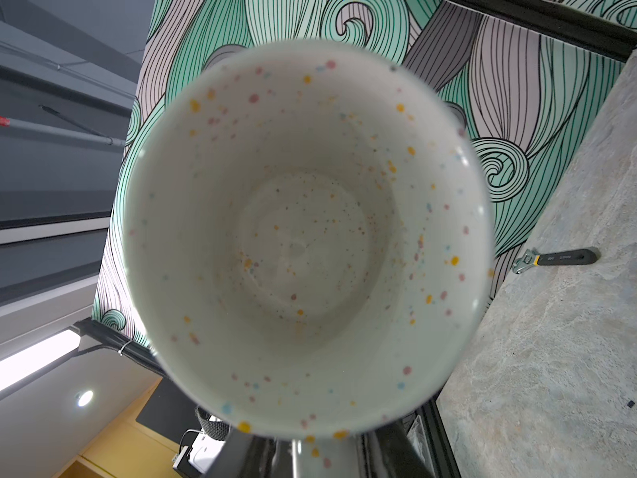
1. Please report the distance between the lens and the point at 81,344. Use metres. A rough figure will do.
Around 0.72 m.
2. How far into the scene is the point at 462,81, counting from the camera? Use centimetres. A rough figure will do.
It's 54 cm away.
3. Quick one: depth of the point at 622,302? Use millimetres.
About 321 mm from the camera.
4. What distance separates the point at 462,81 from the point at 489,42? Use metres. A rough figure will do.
roughly 0.08 m
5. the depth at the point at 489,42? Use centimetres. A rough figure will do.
53 cm from the camera.
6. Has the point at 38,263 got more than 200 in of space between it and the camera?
no
